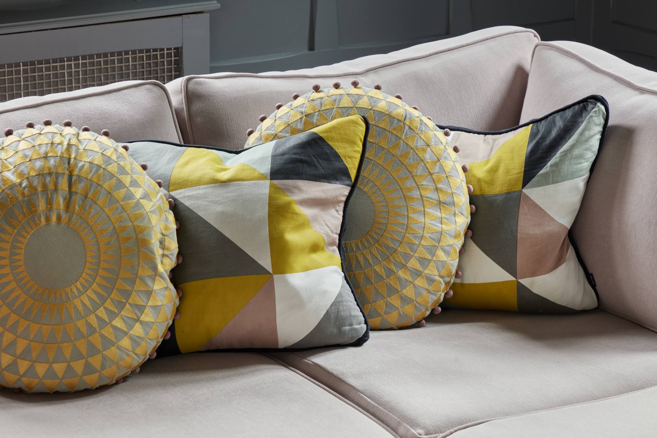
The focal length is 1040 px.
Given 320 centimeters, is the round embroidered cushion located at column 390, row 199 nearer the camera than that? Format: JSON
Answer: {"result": true}
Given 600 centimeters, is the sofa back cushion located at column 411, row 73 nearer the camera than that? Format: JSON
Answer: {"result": true}
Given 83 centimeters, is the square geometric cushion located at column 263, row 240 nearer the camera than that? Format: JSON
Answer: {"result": false}
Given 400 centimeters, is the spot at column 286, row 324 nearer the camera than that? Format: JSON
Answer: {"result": true}
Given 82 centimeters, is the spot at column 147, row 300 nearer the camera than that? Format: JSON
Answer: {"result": false}
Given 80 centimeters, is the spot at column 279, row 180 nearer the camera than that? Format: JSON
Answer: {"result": false}
